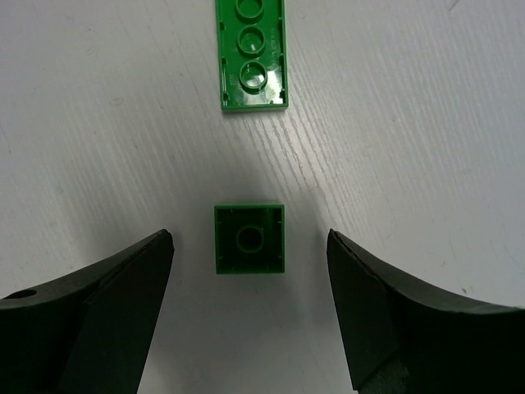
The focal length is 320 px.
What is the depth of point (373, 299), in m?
0.087
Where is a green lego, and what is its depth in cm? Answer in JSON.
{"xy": [250, 25], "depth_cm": 14.6}
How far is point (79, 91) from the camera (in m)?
0.159
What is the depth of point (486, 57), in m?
0.161
